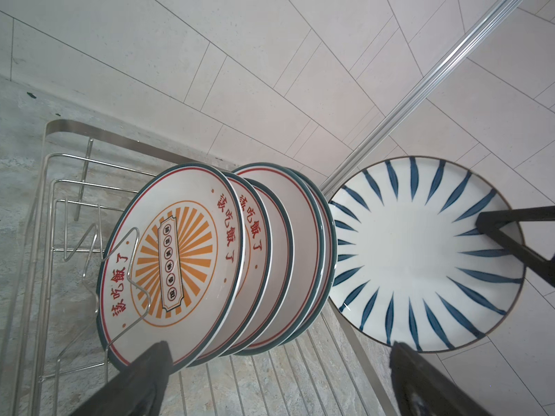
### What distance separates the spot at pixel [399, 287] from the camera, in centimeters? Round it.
Its depth is about 28 cm.

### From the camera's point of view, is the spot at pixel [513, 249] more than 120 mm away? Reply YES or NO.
YES

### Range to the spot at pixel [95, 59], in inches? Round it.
16 in.

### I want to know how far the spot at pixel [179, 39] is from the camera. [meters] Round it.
It's about 0.42 m away.

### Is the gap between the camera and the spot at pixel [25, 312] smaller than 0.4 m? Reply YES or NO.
YES

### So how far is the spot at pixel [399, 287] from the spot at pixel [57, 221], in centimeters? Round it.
40 cm

